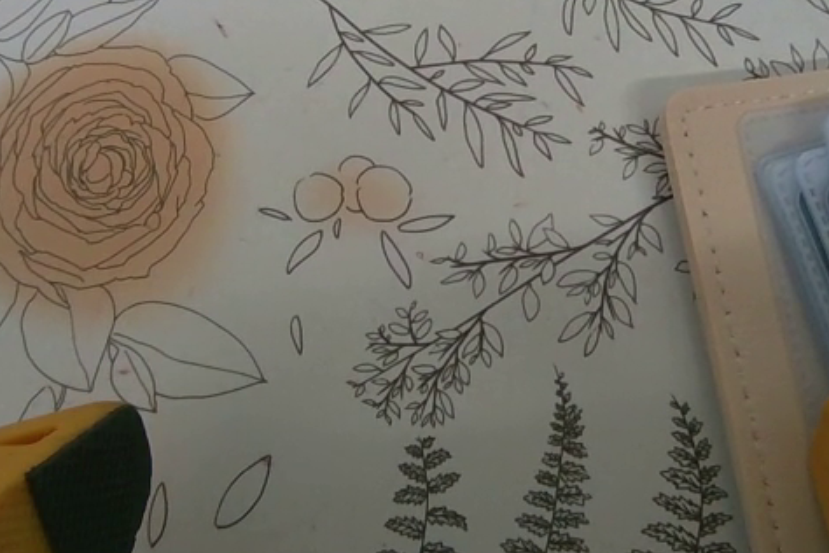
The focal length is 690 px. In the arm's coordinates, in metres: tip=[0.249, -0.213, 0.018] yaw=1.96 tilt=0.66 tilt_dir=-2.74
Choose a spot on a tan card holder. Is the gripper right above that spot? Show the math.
Tan card holder: pixel (772, 378)
Spot straight below the gripper: (478, 422)
Offset right in the picture ~ 0.044 m
Offset up in the picture ~ 0.006 m
Picture right, in the arm's axes = (cos(yaw), sin(yaw)) = (cos(1.96), sin(1.96)) = (-0.379, 0.925)
Picture up, in the arm's axes = (-sin(yaw), cos(yaw)) = (-0.925, -0.379)
Move = offset right * picture right + offset up * picture up = 0.044 * (-0.379, 0.925) + 0.006 * (-0.925, -0.379) = (-0.022, 0.038) m
New position = tip + move = (0.249, -0.213) + (-0.022, 0.038) = (0.227, -0.175) m
Distance to move = sqrt((-0.022)**2 + 0.038**2) = 0.044 m
Lined up (within 0.02 m)? 0.044 >= 0.02, so no
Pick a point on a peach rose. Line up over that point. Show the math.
Peach rose: pixel (91, 186)
Spot straight below the gripper: (478, 422)
Offset right in the picture ~ -0.063 m
Offset up in the picture ~ 0.038 m
Picture right, in the arm's axes = (cos(yaw), sin(yaw)) = (cos(1.96), sin(1.96)) = (-0.379, 0.925)
Picture up, in the arm's axes = (-sin(yaw), cos(yaw)) = (-0.925, -0.379)
Move = offset right * picture right + offset up * picture up = -0.063 * (-0.379, 0.925) + 0.038 * (-0.925, -0.379) = (-0.011, -0.073) m
New position = tip + move = (0.249, -0.213) + (-0.011, -0.073) = (0.238, -0.286) m
Distance to move = sqrt((-0.011)**2 + (-0.073)**2) = 0.074 m
Already lined up (within 0.02 m)? 0.074 >= 0.02, so no
